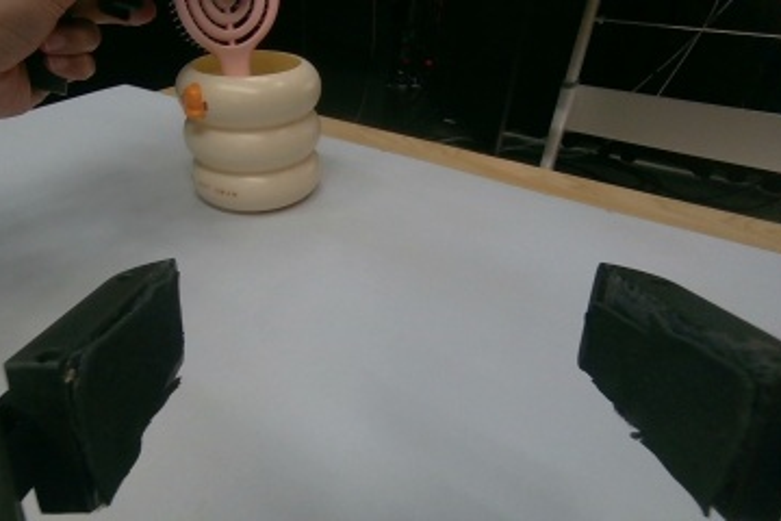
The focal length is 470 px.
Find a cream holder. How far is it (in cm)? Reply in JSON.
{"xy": [252, 126], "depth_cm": 31.5}
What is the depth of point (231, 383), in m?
0.23
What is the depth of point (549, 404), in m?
0.22
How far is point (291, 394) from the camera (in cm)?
22.1
